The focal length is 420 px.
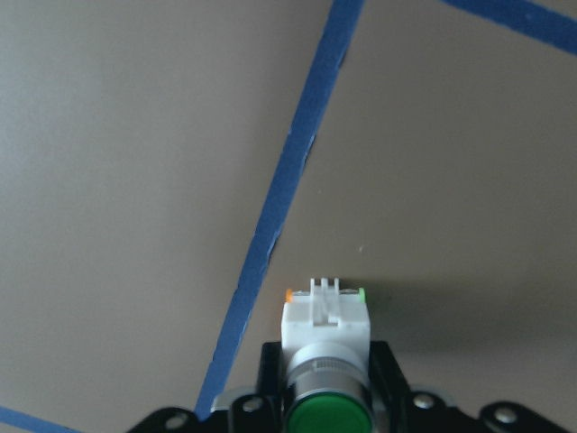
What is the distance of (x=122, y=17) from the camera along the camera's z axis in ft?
0.48

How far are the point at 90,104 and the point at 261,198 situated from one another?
0.07 meters

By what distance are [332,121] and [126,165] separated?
0.08 meters

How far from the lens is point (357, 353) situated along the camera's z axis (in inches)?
5.65

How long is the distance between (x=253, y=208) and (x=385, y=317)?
0.237ft

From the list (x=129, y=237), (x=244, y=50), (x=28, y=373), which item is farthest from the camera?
(x=28, y=373)

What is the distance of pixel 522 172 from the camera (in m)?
0.15

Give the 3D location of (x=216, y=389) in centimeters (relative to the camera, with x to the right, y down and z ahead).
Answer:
(-3.6, 8.1, 19.4)

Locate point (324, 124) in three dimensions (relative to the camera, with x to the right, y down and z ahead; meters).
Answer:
(0.011, -0.033, 0.154)

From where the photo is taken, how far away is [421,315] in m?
0.17

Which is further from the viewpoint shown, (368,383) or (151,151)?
(151,151)

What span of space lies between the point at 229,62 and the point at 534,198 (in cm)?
12.4

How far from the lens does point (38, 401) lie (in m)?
0.20

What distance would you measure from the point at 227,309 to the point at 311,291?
3.8cm

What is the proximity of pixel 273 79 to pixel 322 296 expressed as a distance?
0.276 ft

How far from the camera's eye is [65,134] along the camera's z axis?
0.16 metres

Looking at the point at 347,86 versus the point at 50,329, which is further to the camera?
the point at 50,329

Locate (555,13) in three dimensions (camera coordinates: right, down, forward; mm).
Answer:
(88, -67, 138)

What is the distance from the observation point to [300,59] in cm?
14.7

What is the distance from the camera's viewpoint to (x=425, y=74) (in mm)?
146

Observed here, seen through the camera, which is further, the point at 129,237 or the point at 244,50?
the point at 129,237

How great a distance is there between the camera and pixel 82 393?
19.9cm

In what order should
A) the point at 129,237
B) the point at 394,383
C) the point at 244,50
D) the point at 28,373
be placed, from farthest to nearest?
the point at 28,373
the point at 129,237
the point at 244,50
the point at 394,383
